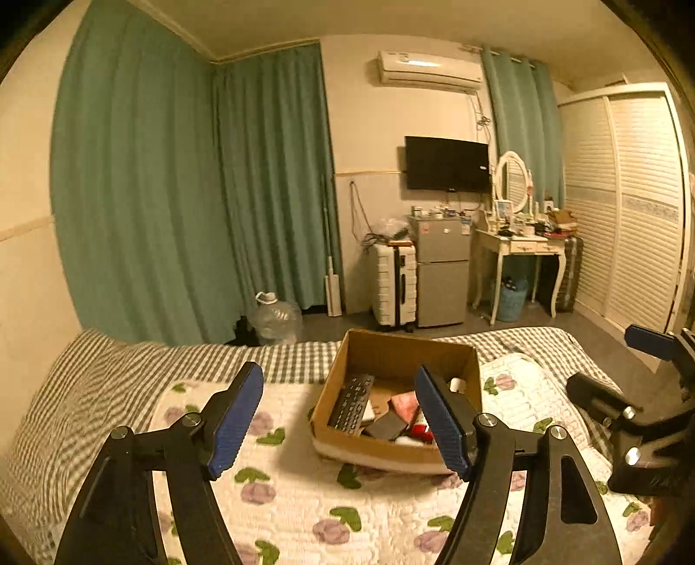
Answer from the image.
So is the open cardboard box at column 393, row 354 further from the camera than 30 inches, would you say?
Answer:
No.
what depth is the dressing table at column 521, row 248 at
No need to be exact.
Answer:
Approx. 158 centimetres.
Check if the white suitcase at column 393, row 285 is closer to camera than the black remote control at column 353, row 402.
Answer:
No.
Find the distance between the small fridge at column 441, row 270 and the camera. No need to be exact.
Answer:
Approx. 176 centimetres.
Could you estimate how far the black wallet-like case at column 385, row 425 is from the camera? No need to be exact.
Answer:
Approx. 35 centimetres.
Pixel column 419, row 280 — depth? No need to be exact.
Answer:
Approx. 178 centimetres.
